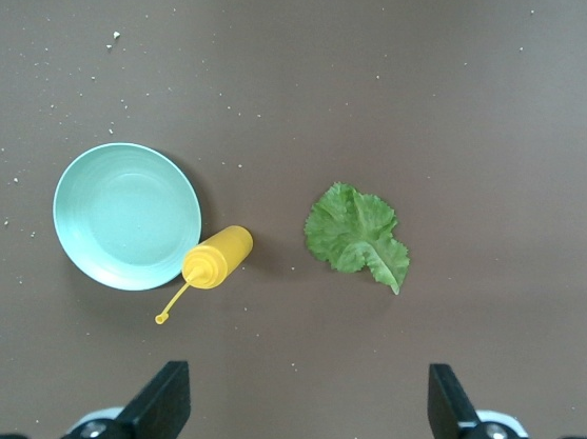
If this picture were rotated 180 degrees, would the bottle at pixel (212, 260) end up to the left or right of the lettuce leaf? right
If this photo were flipped top-to-bottom, which side of the bottle at pixel (212, 260) would the lettuce leaf be on: left or right? right
